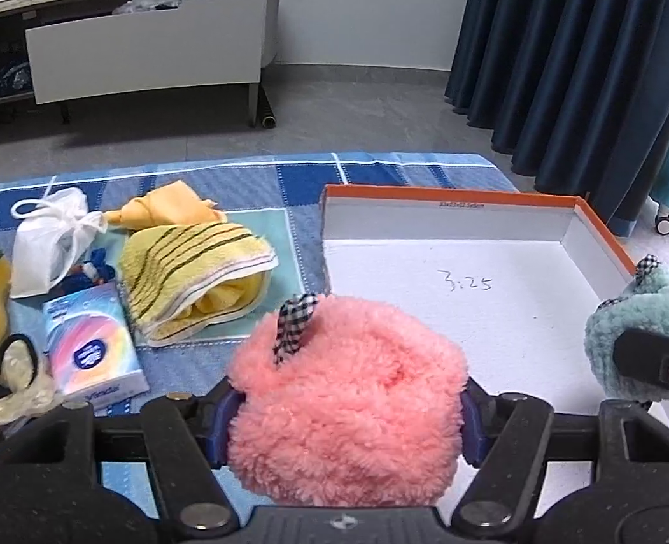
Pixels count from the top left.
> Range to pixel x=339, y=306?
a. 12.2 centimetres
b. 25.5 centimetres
a.
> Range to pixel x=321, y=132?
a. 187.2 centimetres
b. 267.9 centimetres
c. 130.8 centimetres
c.
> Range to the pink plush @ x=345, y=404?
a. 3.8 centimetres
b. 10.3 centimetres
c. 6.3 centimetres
b.
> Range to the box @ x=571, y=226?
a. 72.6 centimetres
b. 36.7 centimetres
b.
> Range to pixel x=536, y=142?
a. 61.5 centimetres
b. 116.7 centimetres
b.
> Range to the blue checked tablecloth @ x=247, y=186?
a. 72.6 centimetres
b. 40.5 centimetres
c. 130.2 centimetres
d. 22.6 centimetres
b.
